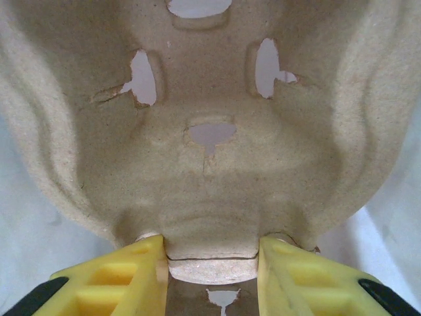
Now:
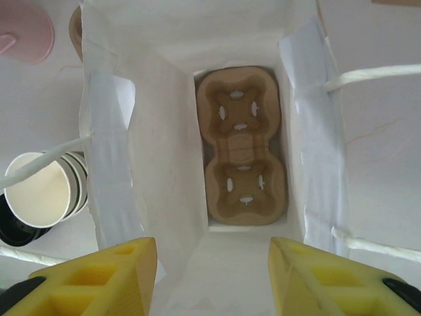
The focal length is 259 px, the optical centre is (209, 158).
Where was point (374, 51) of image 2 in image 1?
out of view
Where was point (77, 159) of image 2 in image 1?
out of view
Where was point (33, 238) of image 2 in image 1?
out of view
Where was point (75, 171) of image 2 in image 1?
out of view
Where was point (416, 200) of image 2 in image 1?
out of view
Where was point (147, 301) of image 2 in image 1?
on the gripper
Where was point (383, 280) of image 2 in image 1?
on the gripper
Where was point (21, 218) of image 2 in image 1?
out of view
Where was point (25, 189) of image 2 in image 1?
out of view
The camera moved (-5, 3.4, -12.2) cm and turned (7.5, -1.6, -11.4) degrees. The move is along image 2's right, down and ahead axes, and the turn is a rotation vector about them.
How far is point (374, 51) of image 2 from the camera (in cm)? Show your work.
Same point in image 1: out of view, so can't triangulate
Estimated depth: about 34.9 cm
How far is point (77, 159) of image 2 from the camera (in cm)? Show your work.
Same point in image 1: out of view, so can't triangulate
Estimated depth: about 31.4 cm
